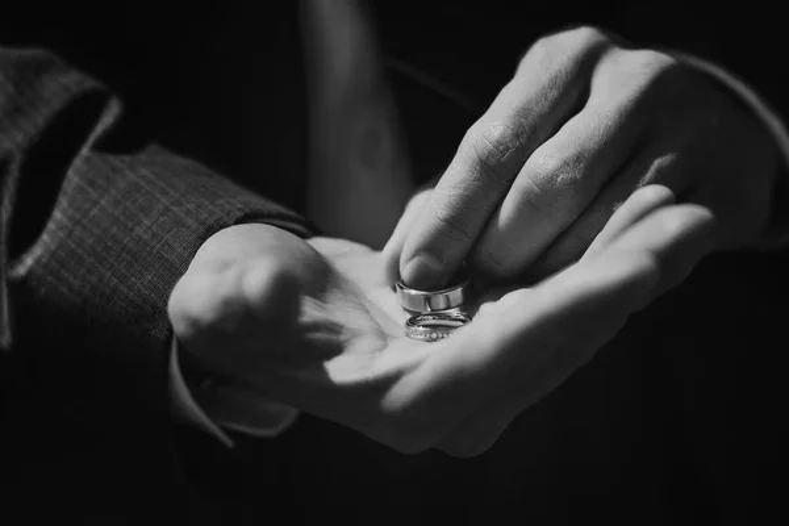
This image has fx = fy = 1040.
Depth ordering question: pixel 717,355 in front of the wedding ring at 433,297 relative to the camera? no
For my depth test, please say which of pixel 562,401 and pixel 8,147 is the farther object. pixel 562,401
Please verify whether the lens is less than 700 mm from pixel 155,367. yes
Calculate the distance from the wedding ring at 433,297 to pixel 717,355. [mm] 175 mm
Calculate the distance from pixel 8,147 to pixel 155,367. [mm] 94 mm
